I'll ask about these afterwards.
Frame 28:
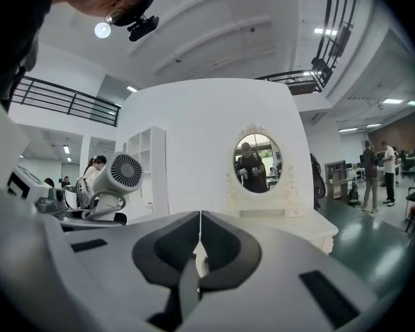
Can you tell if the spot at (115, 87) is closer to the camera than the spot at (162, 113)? no
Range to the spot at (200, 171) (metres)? 1.18 m
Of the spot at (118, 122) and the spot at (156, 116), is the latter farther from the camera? no
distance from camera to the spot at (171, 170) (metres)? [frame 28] 1.39 m
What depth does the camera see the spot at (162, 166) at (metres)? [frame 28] 1.38 m
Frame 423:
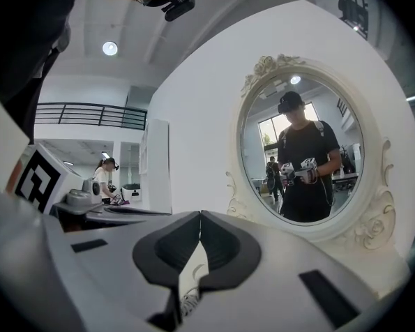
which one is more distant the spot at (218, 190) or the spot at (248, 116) the spot at (218, 190)
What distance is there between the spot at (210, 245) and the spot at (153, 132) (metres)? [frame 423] 1.28 m
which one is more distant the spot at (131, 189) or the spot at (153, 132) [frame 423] the spot at (131, 189)
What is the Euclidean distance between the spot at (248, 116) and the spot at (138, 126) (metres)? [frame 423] 3.95 m
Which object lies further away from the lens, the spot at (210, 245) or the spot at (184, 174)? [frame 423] the spot at (184, 174)
